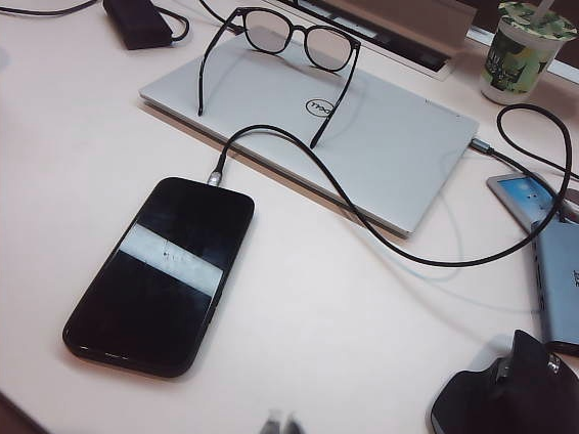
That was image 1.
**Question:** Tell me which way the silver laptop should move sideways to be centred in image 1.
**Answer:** Left

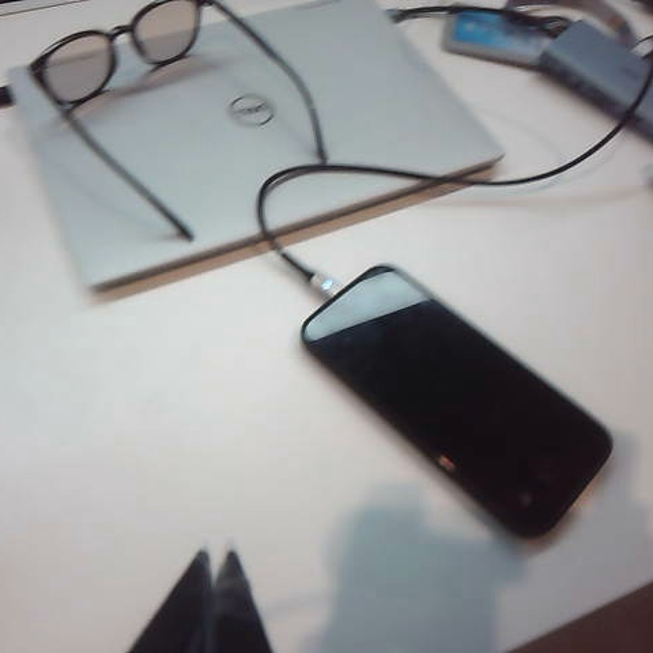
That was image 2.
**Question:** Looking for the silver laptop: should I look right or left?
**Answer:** Left

